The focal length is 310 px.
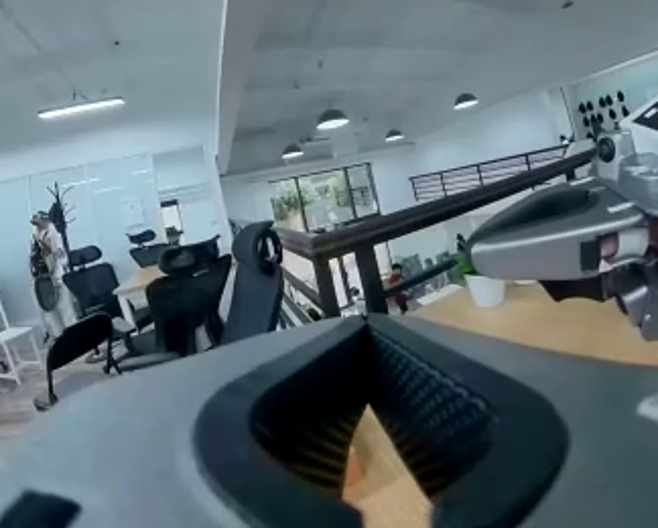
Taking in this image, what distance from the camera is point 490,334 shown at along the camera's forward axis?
2.182 ft

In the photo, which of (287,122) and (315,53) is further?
(287,122)

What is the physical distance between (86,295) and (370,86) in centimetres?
616.6

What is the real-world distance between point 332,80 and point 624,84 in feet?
21.40

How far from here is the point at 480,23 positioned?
3.99 m

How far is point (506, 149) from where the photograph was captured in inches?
230.18

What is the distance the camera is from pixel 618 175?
14.5 cm

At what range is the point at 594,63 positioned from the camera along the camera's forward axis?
4.16 m

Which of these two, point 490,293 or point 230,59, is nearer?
point 490,293

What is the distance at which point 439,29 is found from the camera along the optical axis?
409.3cm

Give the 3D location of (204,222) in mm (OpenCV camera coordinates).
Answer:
(-2222, -661, 5306)

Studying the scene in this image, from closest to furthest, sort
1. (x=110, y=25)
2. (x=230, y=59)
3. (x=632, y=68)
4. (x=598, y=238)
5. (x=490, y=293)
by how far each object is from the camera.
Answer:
(x=598, y=238) → (x=490, y=293) → (x=230, y=59) → (x=110, y=25) → (x=632, y=68)

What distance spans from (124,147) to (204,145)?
1.35 metres

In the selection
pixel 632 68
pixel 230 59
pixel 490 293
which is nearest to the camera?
pixel 490 293

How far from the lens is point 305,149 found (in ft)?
21.26

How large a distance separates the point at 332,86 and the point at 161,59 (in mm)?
3306

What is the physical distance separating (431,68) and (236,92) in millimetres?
5116

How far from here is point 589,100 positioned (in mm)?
5011

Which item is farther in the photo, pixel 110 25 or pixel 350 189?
pixel 350 189

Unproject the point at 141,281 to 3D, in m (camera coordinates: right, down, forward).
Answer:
(-1.503, 0.203, 2.370)

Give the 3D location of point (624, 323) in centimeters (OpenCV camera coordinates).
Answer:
(58.1, 16.6, 48.3)

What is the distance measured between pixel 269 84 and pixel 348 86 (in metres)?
1.73

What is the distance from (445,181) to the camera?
22.622 ft
